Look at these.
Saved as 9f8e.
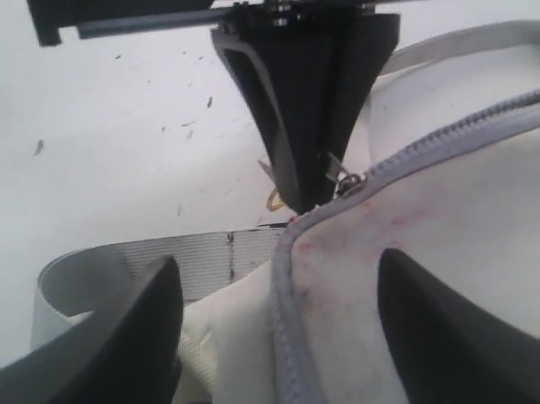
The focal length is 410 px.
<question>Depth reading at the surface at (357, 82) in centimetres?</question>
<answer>13.6</answer>
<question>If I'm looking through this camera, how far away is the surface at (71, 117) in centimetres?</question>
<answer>30.3</answer>
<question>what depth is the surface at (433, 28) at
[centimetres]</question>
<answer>34.0</answer>
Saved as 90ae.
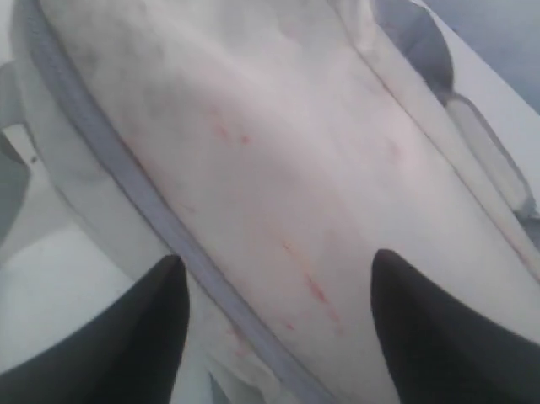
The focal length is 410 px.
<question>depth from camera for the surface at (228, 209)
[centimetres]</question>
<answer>19.5</answer>
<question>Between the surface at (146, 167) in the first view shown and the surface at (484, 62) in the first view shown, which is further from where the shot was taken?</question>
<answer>surface at (484, 62) in the first view shown</answer>
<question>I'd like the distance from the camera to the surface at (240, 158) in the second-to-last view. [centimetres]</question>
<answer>29.2</answer>
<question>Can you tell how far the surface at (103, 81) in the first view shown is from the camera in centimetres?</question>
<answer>31.6</answer>
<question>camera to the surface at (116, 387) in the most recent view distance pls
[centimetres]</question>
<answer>7.1</answer>
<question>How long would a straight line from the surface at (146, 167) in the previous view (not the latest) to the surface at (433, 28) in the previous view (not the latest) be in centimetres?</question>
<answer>25.2</answer>
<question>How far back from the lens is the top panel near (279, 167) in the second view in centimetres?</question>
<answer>19.7</answer>
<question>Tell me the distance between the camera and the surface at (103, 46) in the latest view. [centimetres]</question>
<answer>18.2</answer>
